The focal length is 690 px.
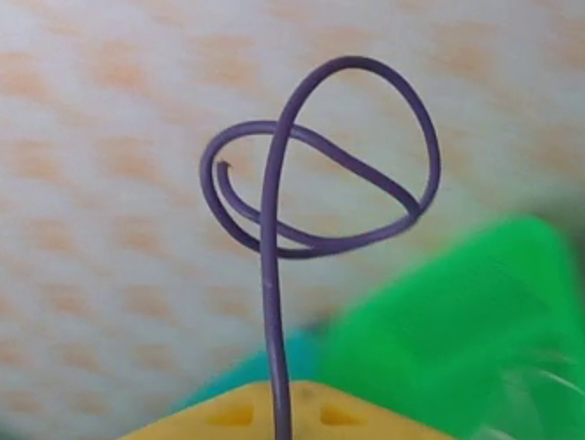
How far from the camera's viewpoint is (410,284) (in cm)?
61.6

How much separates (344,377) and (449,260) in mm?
148

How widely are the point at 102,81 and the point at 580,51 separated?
389 mm

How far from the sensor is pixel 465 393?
0.61m

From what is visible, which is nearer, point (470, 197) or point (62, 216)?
point (470, 197)

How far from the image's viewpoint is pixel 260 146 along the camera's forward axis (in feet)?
1.97

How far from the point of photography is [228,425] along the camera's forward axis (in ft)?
0.26

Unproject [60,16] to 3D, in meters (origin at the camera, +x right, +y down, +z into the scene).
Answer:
(-0.189, -0.165, 0.542)

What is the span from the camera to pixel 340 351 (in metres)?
0.65

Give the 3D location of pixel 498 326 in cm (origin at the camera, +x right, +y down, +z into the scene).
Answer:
(18.1, 9.3, 61.2)

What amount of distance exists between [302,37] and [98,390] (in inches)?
21.31

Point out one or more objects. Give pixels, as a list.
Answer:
- purple cable (328,163)

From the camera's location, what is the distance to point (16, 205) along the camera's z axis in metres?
0.68

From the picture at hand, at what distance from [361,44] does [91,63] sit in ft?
0.74

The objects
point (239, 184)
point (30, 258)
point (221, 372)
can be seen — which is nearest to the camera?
point (239, 184)

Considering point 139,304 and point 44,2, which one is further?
point 139,304

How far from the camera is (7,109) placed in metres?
0.61

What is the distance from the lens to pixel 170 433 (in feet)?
0.25
